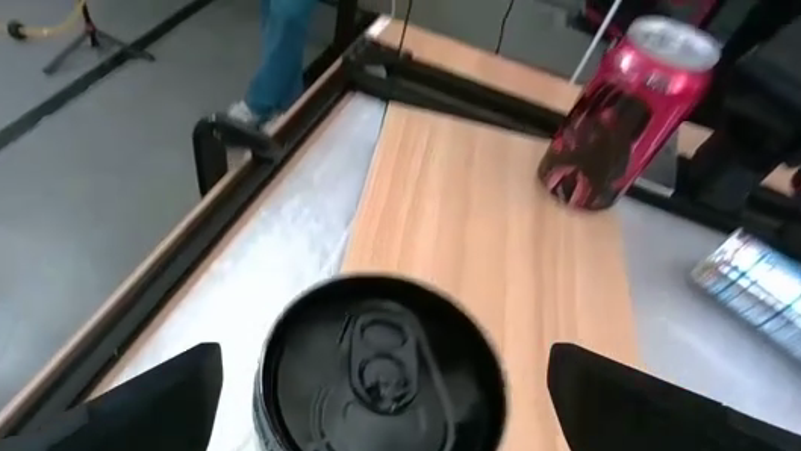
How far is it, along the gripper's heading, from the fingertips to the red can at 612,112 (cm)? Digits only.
23.5
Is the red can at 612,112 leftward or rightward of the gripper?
right
